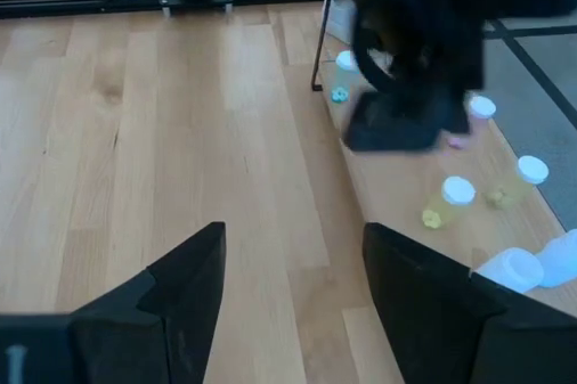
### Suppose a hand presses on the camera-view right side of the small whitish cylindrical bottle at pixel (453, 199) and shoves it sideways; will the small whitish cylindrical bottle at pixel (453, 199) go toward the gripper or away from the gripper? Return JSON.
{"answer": "toward the gripper"}

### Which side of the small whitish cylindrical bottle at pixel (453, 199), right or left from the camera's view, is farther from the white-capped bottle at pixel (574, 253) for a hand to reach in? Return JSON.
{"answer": "left"}

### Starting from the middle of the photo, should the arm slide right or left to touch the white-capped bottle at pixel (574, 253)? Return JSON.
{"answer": "right"}

